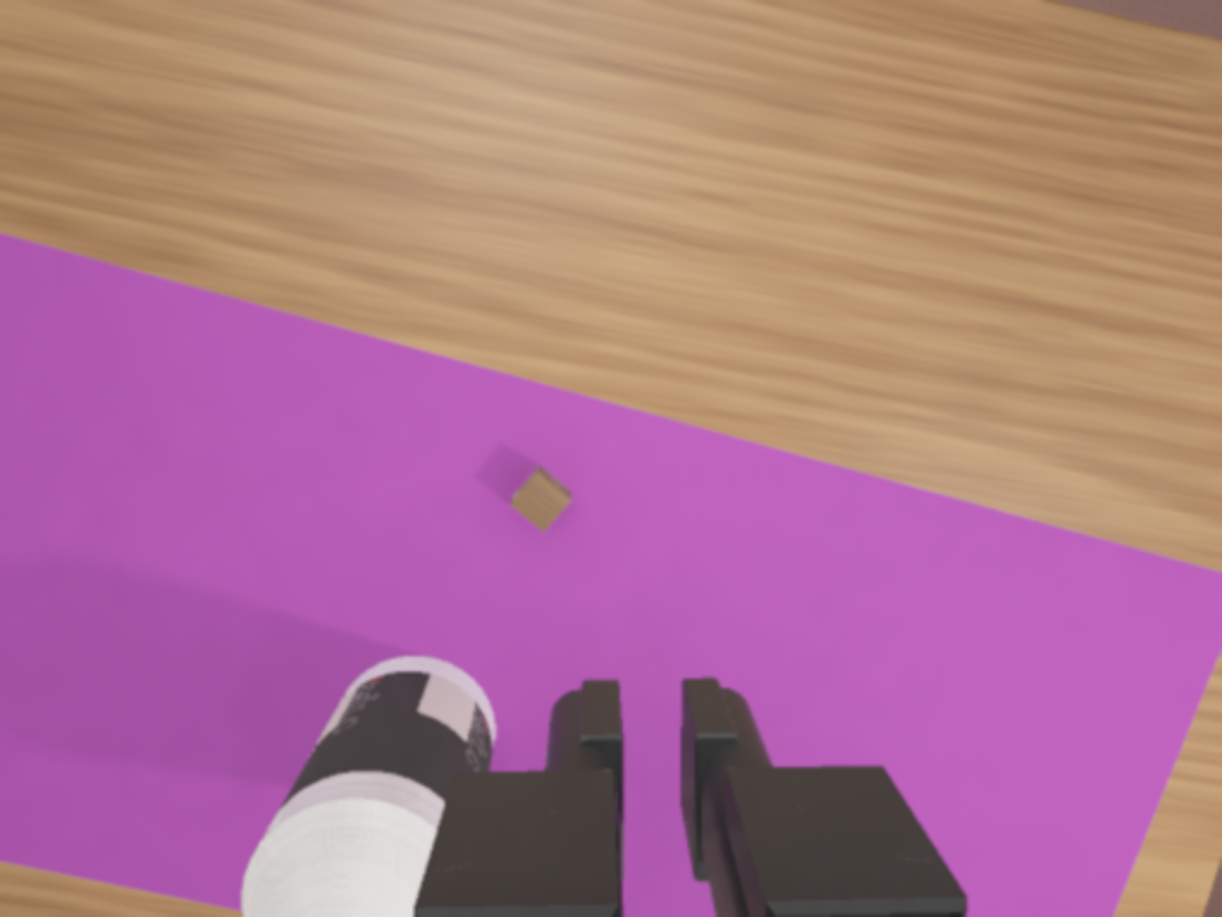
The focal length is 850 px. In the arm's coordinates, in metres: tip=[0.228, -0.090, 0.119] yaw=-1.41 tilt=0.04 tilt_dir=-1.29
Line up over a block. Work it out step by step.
Block: pixel (540, 497)
Where the gripper would land: (599, 503)
Gap right in the picture ≈ -0.024 m
Gap up in the picture ≈ 0.007 m
Picture right, in the arm's axes = (cos(yaw), sin(yaw)) = (cos(-1.41), sin(-1.41)) = (0.160, -0.987)
Picture up, in the arm's axes = (-sin(yaw), cos(yaw)) = (0.987, 0.160)
Move = gap right * picture right + gap up * picture up = -0.024 * (0.160, -0.987) + 0.007 * (0.987, 0.160) = (0.003, 0.025) m
New position = tip + move = (0.228, -0.090) + (0.003, 0.025) = (0.231, -0.065) m
Length of the move = sqrt(0.003^2 + 0.025^2) = 0.025 m
Already lined up (within 0.02 m)? 0.025 >= 0.02, so no
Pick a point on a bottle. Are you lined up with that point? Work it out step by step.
Bottle: pixel (371, 796)
Where the gripper would land: (599, 503)
Gap right in the picture ≈ -0.075 m
Gap up in the picture ≈ -0.067 m
Picture right, in the arm's axes = (cos(yaw), sin(yaw)) = (cos(-1.41), sin(-1.41)) = (0.160, -0.987)
Picture up, in the arm's axes = (-sin(yaw), cos(yaw)) = (0.987, 0.160)
Move = gap right * picture right + gap up * picture up = -0.075 * (0.160, -0.987) + (-0.067) * (0.987, 0.160) = (-0.078, 0.063) m
New position = tip + move = (0.228, -0.090) + (-0.078, 0.063) = (0.150, -0.027) m
Length of the move = sqrt((-0.078)^2 + 0.063^2) = 0.100 m
Lined up (within 0.02 m)? 0.100 >= 0.02, so no
